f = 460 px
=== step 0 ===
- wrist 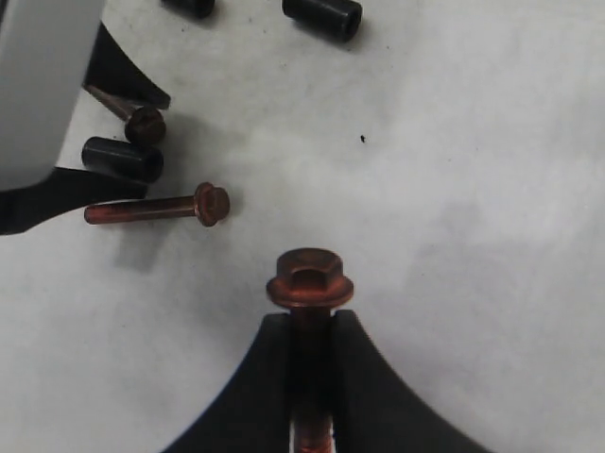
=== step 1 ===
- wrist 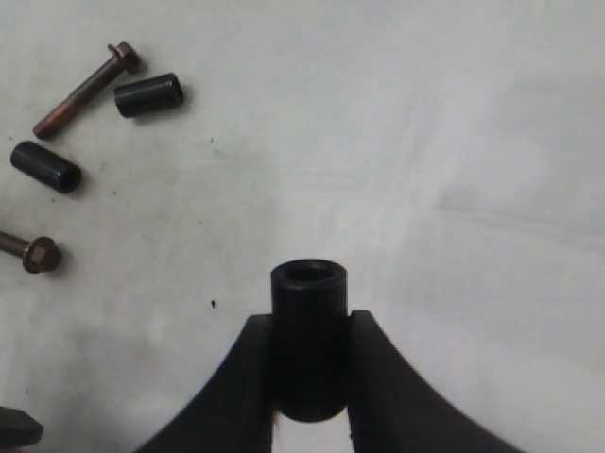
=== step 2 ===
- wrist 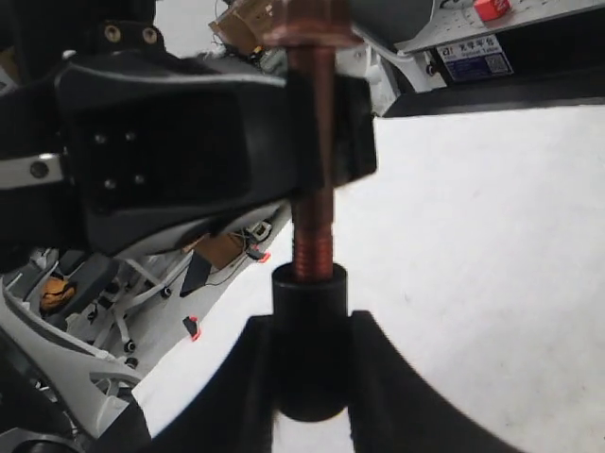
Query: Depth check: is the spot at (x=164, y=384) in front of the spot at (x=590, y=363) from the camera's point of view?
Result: no
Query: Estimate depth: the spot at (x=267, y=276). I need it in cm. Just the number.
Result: 70.0
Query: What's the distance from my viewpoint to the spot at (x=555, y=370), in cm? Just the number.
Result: 34.2
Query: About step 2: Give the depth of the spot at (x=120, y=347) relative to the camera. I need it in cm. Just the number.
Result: 263.7
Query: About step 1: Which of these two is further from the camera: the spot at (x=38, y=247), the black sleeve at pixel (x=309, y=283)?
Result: spot at (x=38, y=247)
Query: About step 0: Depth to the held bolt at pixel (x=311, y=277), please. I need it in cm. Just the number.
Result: 10.1
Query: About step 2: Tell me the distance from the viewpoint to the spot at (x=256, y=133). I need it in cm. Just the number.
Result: 10.2
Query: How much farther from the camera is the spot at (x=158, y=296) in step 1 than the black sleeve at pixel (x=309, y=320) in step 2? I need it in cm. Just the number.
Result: 14.8
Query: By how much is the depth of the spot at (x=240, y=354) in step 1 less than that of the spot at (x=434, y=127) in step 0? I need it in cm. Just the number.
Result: 10.7
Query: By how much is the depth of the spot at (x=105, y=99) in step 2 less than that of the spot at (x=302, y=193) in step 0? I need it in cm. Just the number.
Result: 9.3
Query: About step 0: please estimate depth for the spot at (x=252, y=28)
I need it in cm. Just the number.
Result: 23.0
